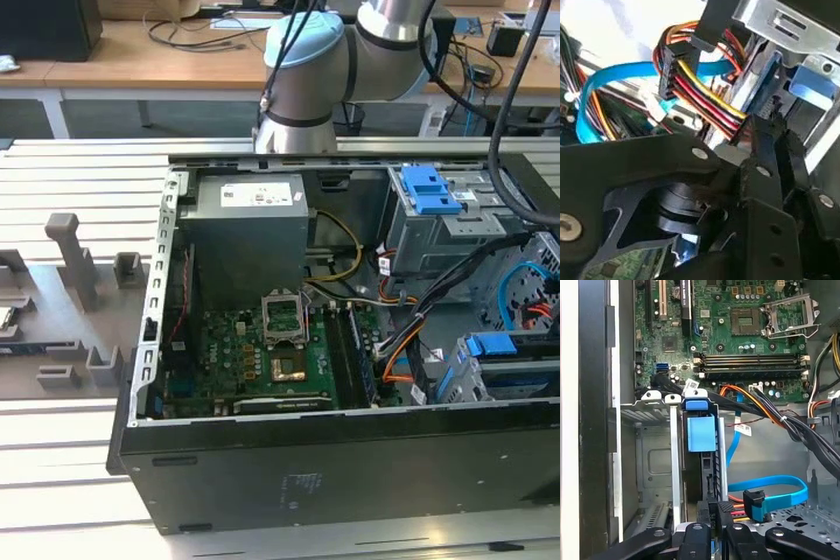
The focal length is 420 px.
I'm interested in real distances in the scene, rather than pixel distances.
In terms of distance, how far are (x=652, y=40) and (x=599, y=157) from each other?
241mm

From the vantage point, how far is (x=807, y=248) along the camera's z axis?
0.113 metres

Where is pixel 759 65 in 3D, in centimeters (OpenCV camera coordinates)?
(2.5, -3.0, 17.1)

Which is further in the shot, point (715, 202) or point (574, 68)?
point (574, 68)

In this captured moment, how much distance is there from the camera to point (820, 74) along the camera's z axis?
150 mm

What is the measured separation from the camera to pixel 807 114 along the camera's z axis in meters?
0.164

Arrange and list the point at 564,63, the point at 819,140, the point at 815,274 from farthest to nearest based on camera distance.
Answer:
the point at 564,63 > the point at 819,140 > the point at 815,274

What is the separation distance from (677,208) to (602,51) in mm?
249

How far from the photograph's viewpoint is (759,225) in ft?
0.297

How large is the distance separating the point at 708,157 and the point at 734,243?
3.3 cm

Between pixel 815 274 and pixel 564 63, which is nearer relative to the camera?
pixel 815 274

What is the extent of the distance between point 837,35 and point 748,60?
0.077 m

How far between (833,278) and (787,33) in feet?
0.258

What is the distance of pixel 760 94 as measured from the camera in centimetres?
17.1

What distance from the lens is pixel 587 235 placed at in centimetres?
7.6

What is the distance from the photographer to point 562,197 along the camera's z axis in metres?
0.081

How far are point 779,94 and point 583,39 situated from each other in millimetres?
216

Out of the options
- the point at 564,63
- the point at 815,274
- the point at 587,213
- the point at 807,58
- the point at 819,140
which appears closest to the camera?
the point at 587,213

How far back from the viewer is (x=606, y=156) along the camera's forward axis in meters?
0.098

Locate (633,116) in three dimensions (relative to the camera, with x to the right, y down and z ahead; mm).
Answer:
(-46, -16, 296)

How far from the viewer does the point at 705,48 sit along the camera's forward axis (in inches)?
5.56

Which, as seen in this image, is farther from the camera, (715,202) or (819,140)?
(819,140)

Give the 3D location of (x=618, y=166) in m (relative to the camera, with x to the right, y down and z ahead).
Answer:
(-0.018, 0.006, 0.097)
